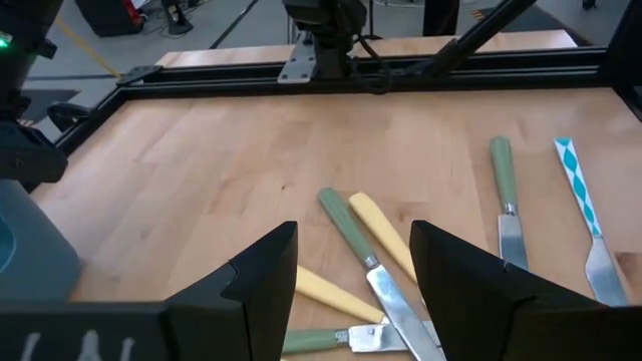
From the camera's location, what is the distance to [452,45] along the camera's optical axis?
0.41m

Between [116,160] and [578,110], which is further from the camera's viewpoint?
[116,160]

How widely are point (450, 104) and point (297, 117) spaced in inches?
8.13

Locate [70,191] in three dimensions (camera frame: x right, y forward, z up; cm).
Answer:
(-32.1, 40.8, -0.9)

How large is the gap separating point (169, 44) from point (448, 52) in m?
3.30

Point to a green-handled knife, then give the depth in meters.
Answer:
(350,236), 0.295 meters

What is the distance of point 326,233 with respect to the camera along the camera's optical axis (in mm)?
309

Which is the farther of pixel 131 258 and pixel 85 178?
pixel 85 178

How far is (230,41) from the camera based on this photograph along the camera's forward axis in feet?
9.53

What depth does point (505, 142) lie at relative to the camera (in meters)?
0.35

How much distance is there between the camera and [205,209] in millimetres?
354

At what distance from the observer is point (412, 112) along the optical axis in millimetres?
426

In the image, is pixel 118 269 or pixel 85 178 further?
pixel 85 178

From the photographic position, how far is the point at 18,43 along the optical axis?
0.669ft

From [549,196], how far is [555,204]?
0.01m

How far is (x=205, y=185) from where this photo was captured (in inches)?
15.06

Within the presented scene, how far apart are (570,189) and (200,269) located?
0.36 metres

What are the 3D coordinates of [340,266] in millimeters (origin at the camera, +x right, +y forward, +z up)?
(15, 282, -71)
